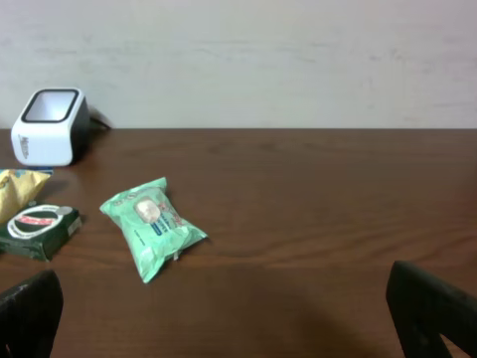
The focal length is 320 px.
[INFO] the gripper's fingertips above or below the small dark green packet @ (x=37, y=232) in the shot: Below.
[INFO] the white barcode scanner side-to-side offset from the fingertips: 24.0 centimeters to the left.
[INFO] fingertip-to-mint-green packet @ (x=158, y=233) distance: 22.7 centimeters.
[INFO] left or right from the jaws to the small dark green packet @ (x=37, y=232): Left.
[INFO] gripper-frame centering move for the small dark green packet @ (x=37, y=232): 18.2 centimeters to the left and 11.2 centimeters down.
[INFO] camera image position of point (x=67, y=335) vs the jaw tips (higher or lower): Lower.
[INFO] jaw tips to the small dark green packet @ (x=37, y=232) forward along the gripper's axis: 19.7 centimeters.
